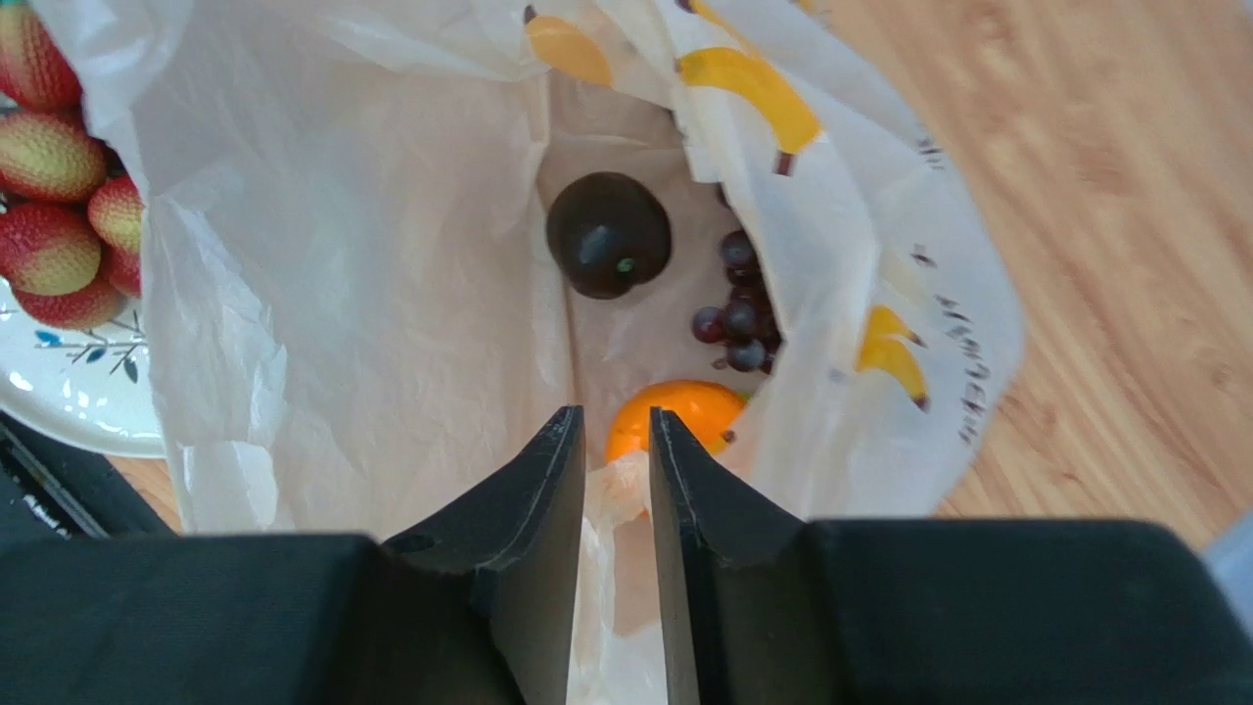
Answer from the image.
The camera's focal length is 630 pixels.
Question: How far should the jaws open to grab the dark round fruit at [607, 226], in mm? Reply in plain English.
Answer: The real-world width of the dark round fruit at [607, 226] is close to 59 mm.

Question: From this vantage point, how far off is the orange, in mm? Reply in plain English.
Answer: The range from the camera to the orange is 330 mm.

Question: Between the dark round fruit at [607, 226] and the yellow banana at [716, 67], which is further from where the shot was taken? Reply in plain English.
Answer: Measured from the camera, the farther of the yellow banana at [716, 67] and the dark round fruit at [607, 226] is the dark round fruit.

